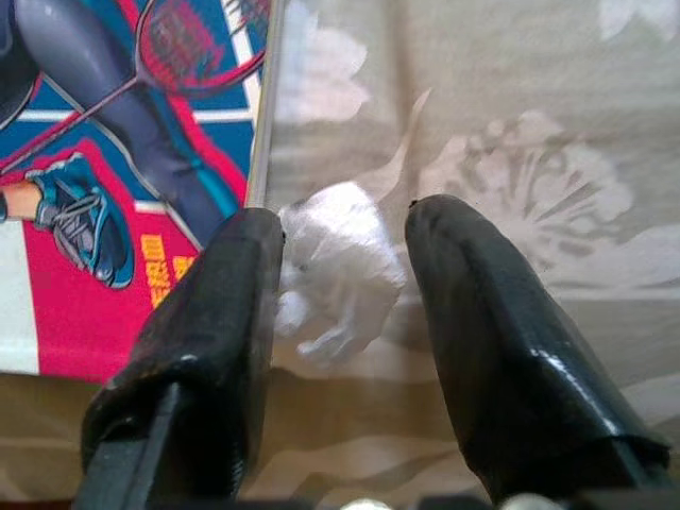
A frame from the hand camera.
[INFO] the spot at x=46, y=270 depth from viewpoint (centimeters): 12.5
[INFO] camera range to the spot at x=98, y=183 (centimeters): 12.6
[INFO] the spot at x=101, y=296 camera depth (centimeters): 12.3
